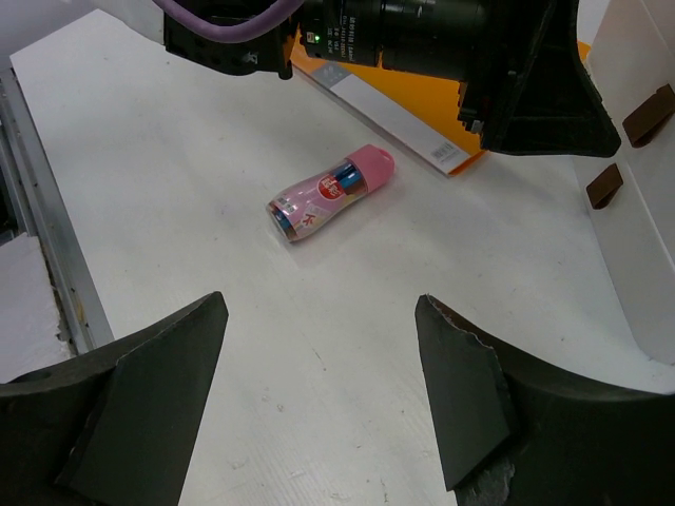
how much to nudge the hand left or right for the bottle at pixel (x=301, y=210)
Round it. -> left: 3 centimeters
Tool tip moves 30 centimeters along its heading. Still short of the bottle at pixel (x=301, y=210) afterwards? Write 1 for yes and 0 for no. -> 0
